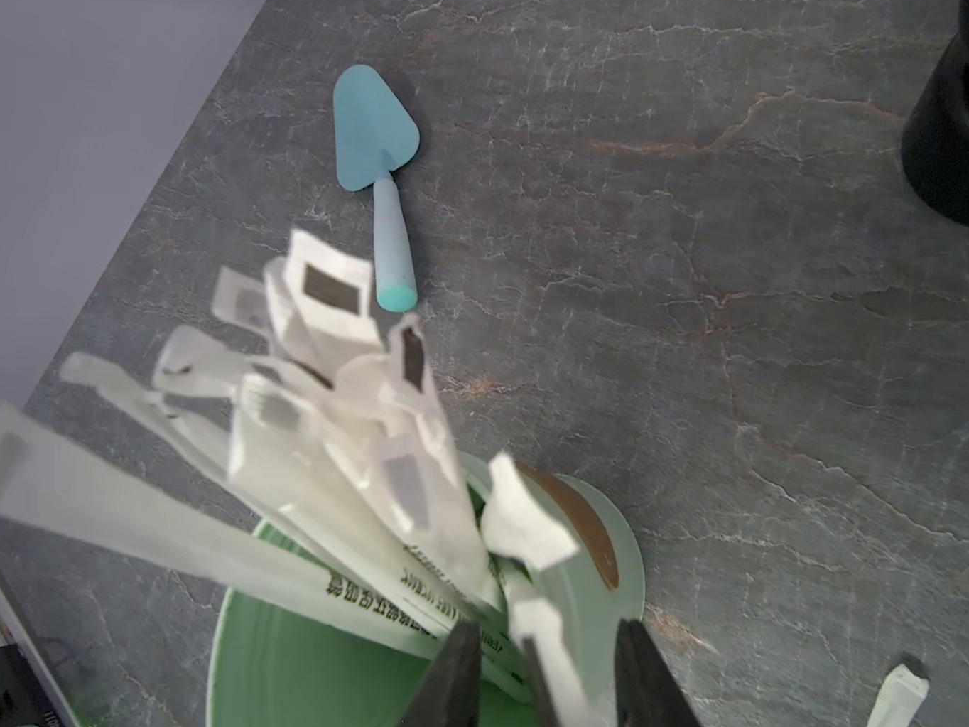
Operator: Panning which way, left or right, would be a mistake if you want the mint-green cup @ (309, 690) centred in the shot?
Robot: right
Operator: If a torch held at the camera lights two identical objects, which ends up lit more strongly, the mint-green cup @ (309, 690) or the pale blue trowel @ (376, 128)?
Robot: the mint-green cup
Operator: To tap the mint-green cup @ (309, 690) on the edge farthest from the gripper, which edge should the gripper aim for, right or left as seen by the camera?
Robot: left
